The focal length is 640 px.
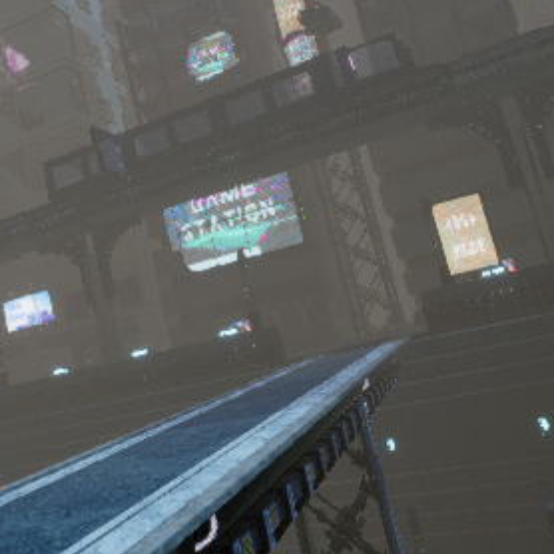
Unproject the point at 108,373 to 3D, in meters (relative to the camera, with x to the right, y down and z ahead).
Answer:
(-10.19, 5.71, 37.04)

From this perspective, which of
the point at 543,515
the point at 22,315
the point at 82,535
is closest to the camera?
the point at 82,535

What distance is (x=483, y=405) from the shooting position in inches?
1231

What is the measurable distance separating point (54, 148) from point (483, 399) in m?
42.2

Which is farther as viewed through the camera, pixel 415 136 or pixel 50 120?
pixel 50 120

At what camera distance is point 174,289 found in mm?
46918

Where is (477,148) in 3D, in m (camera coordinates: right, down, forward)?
(12.37, -8.34, 43.16)

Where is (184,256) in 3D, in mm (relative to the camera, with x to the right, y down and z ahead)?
(-7089, -1597, 46441)

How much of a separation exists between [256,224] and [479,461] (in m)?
21.1

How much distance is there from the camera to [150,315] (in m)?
52.6

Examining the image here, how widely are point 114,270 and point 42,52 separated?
874 inches

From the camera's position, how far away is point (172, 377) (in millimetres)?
35778

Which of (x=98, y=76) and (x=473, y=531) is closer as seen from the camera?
(x=473, y=531)

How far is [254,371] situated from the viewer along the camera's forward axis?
34465 millimetres

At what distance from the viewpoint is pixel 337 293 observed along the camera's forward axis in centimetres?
4807

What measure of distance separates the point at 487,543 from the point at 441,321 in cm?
1001

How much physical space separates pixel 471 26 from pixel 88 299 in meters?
30.5

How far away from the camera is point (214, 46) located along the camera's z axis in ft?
147

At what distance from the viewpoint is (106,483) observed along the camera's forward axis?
8992 mm

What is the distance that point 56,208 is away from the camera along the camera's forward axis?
37665 mm

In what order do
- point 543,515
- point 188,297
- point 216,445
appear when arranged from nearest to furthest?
point 216,445 < point 543,515 < point 188,297

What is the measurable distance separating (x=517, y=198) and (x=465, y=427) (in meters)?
16.2

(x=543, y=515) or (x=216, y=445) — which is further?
(x=543, y=515)
